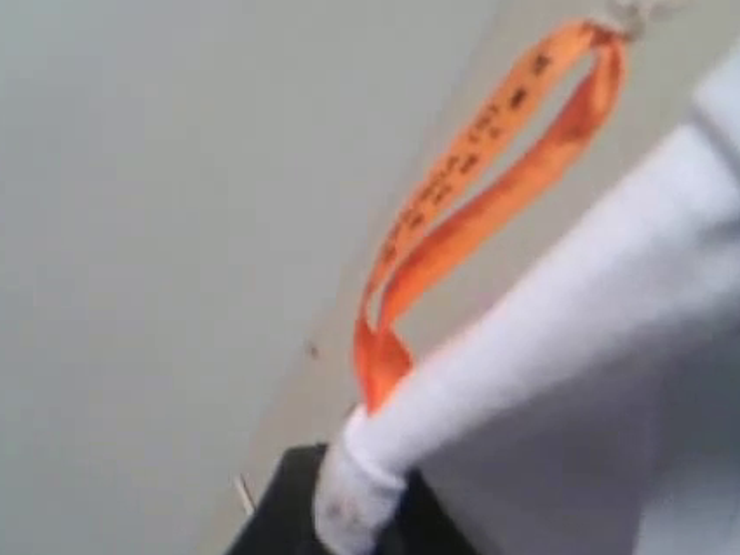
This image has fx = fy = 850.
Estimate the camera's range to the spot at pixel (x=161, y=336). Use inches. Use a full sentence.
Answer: From where the picture was taken, the spot at pixel (x=161, y=336) is about 20.3 inches away.
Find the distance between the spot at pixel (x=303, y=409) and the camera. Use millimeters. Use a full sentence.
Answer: In camera coordinates, the spot at pixel (x=303, y=409) has a depth of 592 millimeters.
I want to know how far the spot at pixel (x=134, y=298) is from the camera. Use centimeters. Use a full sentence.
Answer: From the lens, the spot at pixel (x=134, y=298) is about 48.9 centimeters away.
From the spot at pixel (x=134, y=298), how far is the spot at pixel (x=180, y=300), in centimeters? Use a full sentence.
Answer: The spot at pixel (x=134, y=298) and the spot at pixel (x=180, y=300) are 2.8 centimeters apart.
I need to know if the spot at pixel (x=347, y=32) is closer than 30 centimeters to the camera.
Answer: no
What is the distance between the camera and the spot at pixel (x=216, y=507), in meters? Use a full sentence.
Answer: The estimated depth of the spot at pixel (x=216, y=507) from the camera is 0.634 meters.
